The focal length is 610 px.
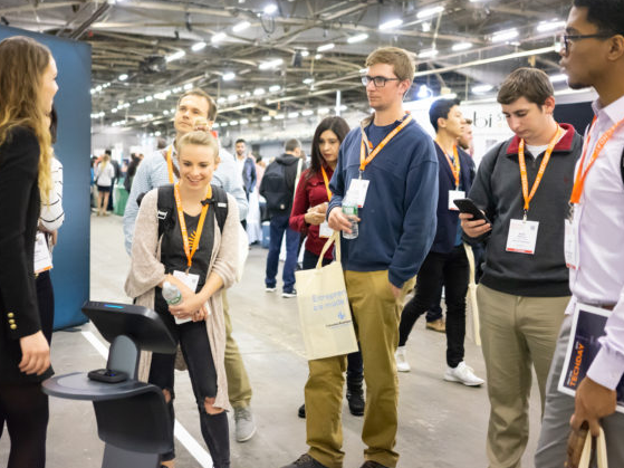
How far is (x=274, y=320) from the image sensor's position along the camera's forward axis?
17.7ft

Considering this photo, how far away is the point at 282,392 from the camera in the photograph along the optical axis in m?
3.64

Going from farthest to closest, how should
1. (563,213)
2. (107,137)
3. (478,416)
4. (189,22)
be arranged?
(107,137) > (189,22) > (478,416) > (563,213)

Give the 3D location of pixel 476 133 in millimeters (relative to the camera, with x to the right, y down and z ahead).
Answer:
(1962, -1206, 7331)

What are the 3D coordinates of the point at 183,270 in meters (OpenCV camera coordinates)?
(-0.49, 0.14, 2.27)

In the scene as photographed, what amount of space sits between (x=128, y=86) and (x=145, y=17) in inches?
485

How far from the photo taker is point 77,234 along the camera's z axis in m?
4.75

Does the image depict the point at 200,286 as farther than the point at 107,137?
No

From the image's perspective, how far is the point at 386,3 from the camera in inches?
514

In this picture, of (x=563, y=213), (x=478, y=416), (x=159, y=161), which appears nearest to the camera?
(x=563, y=213)

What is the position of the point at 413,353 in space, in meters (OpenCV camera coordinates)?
(0.75, 0.88, 4.53)

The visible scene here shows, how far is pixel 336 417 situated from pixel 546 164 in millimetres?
1301

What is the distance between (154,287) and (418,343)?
2.99 metres

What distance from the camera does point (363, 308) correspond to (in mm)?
2461

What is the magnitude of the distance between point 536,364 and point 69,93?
3.91 m

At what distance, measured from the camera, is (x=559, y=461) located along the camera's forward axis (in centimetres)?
152

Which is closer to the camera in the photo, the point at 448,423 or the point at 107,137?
the point at 448,423

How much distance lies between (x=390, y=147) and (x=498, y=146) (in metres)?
0.43

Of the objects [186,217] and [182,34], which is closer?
[186,217]

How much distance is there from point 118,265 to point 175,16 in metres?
6.96

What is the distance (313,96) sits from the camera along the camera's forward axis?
84.2 feet

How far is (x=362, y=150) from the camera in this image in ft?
8.26

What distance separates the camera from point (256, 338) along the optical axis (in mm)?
4764
